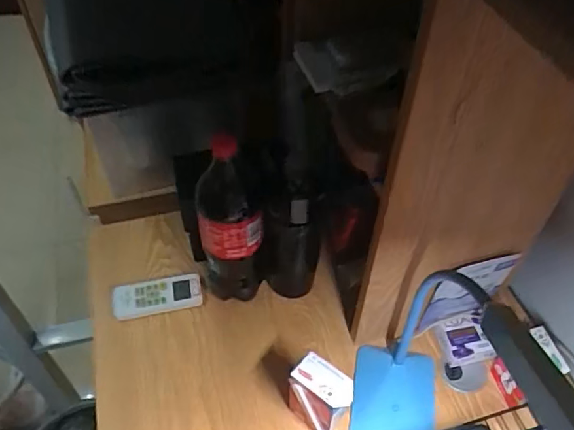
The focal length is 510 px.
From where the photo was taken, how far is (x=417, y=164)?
19.23 inches

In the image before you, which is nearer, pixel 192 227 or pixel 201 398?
pixel 201 398

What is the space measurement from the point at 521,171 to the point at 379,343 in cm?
32.5

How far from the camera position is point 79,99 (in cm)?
77.9

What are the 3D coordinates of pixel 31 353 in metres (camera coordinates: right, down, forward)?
(-0.546, 0.296, 1.113)

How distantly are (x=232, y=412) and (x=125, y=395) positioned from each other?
14.6 cm

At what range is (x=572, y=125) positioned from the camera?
506 millimetres

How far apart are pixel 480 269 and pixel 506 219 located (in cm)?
9.4

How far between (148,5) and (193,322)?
0.47 m

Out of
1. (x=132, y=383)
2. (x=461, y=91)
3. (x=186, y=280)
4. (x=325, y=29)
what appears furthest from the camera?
(x=186, y=280)

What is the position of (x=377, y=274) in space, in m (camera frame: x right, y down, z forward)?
(0.110, 0.072, 0.616)

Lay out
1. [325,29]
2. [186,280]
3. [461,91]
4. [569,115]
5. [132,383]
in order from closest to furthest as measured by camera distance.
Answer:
[461,91]
[569,115]
[325,29]
[132,383]
[186,280]

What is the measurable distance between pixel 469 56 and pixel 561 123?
0.17 metres

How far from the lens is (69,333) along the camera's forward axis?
110.2cm

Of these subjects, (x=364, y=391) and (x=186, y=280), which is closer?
(x=364, y=391)

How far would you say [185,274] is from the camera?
0.80 meters

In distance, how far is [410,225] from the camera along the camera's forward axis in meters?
0.56

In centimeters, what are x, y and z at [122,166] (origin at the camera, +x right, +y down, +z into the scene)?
(-30.5, -8.9, 96.8)

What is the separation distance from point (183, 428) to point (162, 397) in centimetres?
5.3

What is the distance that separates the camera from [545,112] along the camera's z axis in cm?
48.0

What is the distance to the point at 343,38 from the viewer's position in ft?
2.17

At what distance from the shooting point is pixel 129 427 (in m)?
0.66

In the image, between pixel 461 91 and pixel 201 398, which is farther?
pixel 201 398
